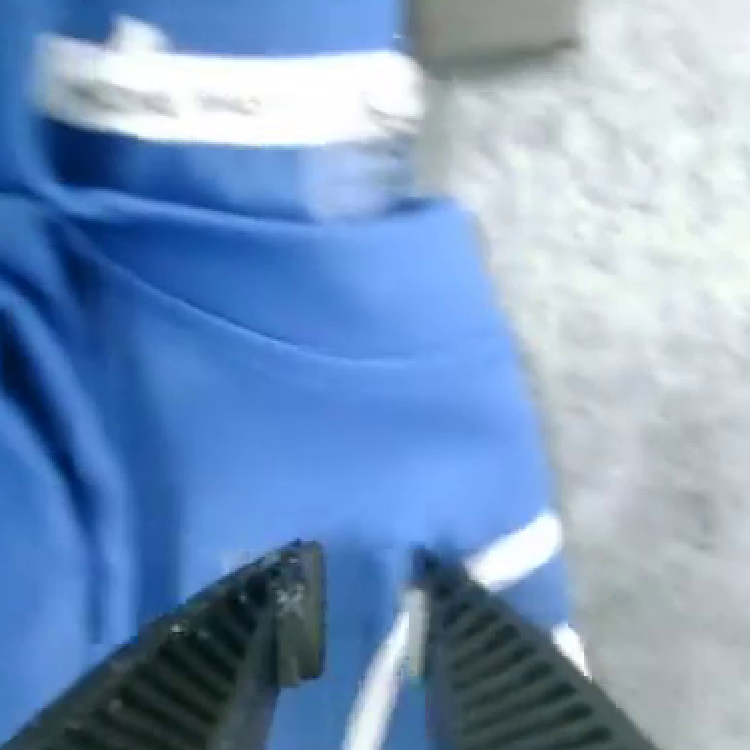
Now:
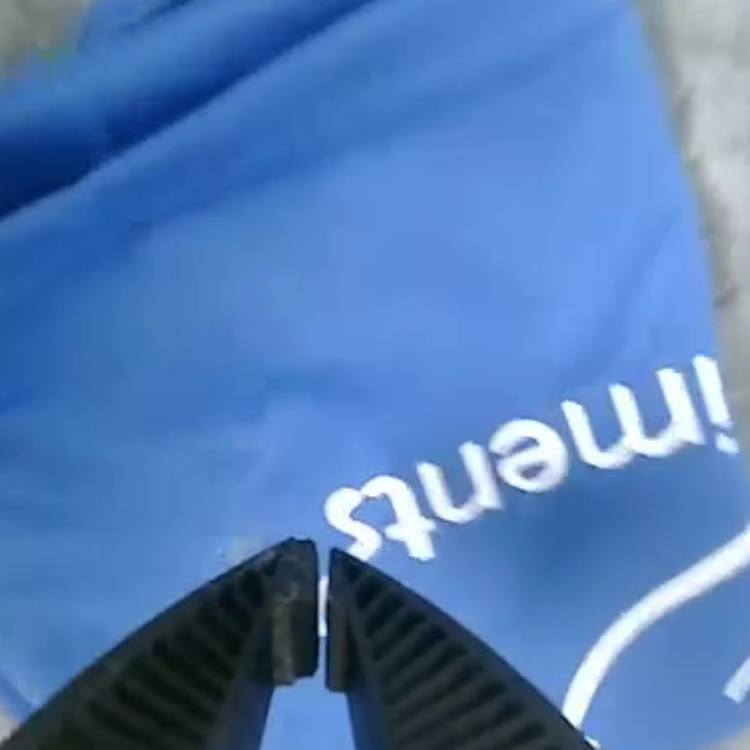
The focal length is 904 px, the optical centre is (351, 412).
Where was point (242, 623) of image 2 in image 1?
on the gripper
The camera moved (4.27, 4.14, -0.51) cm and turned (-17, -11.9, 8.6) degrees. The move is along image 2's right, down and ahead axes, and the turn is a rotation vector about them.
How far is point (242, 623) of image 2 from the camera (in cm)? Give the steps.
Same point in image 1: it moves with the camera, so can't triangulate
Estimated depth ≈ 11.4 cm
